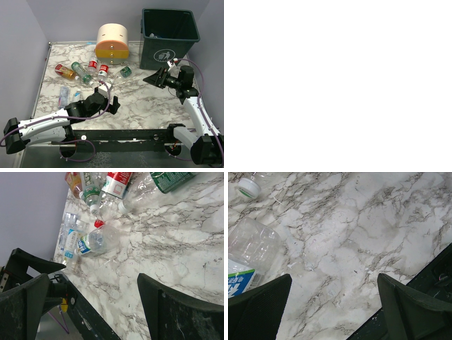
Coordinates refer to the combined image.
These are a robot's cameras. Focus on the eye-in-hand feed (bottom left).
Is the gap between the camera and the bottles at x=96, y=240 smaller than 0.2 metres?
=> Nope
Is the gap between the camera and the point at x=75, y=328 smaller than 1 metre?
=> Yep
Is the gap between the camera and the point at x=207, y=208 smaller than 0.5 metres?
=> Yep
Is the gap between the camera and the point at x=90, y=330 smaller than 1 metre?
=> Yep
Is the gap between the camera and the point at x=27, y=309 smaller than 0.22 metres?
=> Yep
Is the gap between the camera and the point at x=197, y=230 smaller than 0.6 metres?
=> Yep
